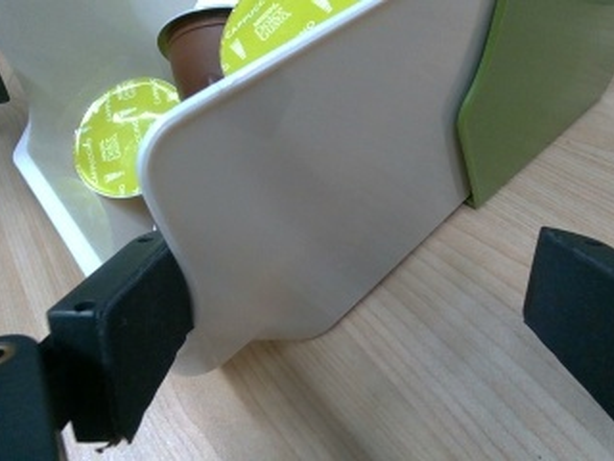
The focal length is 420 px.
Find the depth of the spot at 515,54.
About 129 mm.
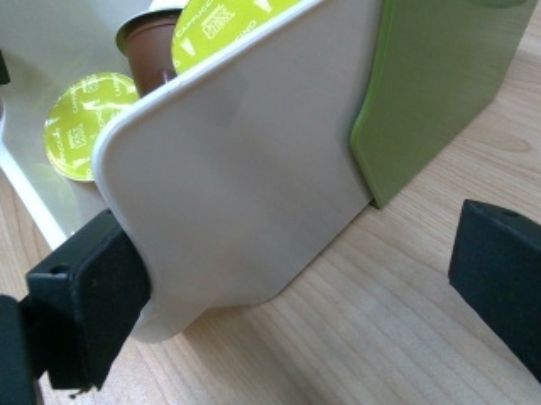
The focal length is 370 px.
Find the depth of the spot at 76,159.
About 151 mm.
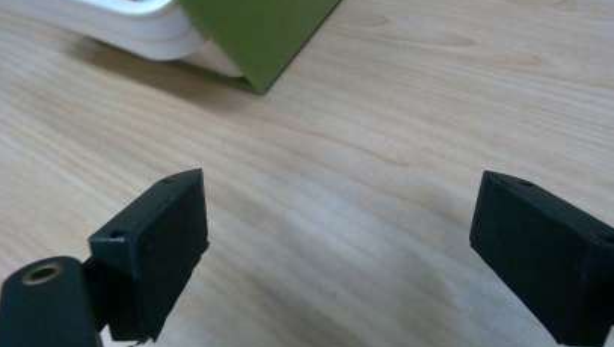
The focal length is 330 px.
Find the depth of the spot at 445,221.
About 124 mm.
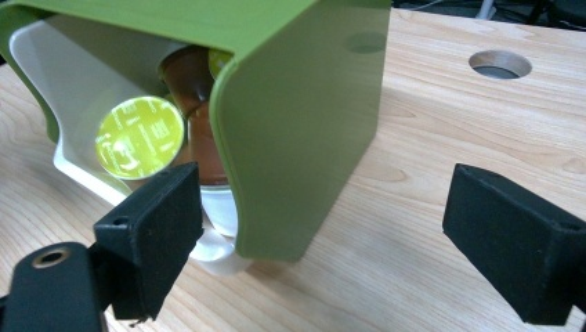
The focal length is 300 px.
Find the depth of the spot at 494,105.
About 238 mm.
